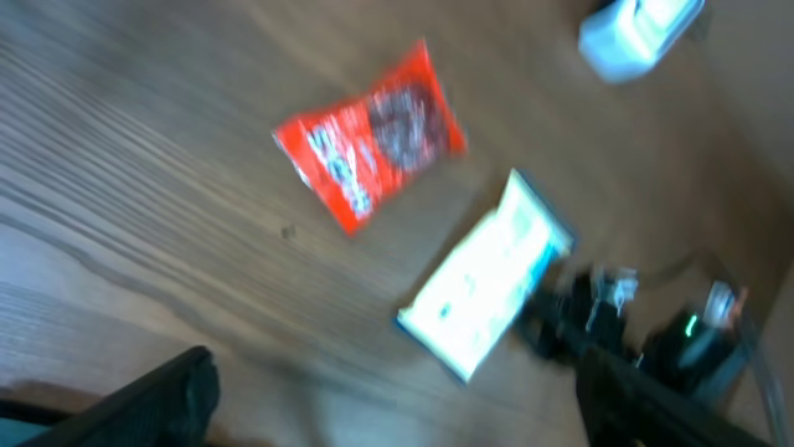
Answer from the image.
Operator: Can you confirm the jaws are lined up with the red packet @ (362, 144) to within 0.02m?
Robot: no
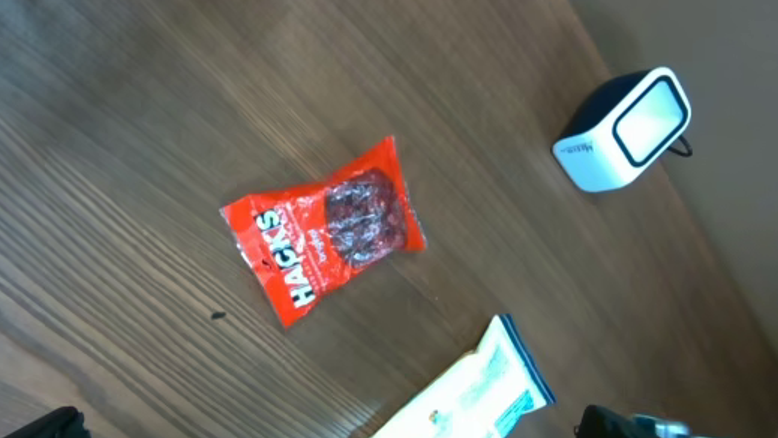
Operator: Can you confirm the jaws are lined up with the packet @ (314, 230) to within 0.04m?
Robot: no
